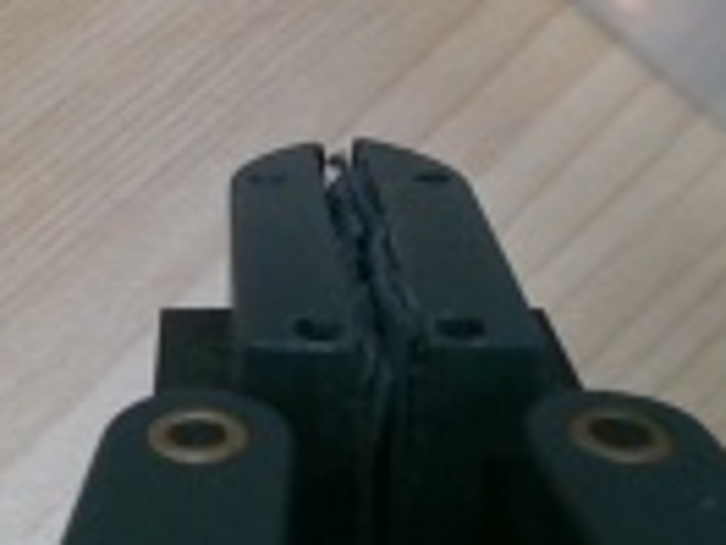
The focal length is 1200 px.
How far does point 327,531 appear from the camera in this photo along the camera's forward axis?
8.4 cm

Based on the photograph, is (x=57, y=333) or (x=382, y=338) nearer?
(x=382, y=338)

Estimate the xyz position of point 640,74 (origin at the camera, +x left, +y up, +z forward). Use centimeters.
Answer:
(-4.6, 3.4, 20.6)

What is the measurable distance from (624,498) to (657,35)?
5.55 inches

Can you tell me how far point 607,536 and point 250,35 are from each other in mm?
155

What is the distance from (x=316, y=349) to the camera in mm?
81

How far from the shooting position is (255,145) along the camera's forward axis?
20.2 centimetres

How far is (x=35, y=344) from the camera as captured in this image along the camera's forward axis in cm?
19.4

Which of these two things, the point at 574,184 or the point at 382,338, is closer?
the point at 382,338

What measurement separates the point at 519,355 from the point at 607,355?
11.6 centimetres

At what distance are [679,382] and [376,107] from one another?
0.065 meters

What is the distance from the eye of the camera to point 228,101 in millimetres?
204

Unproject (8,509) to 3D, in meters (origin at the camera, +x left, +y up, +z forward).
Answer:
(0.056, -0.037, 0.187)

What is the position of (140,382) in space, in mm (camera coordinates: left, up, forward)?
(36, -18, 192)

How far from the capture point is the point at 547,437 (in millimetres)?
75

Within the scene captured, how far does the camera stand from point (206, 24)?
208mm

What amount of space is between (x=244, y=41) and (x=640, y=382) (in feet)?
0.283

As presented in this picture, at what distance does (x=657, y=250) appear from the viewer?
198mm

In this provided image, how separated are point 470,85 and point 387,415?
12.8cm

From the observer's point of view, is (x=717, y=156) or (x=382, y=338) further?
(x=717, y=156)

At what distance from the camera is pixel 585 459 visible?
7.3 cm
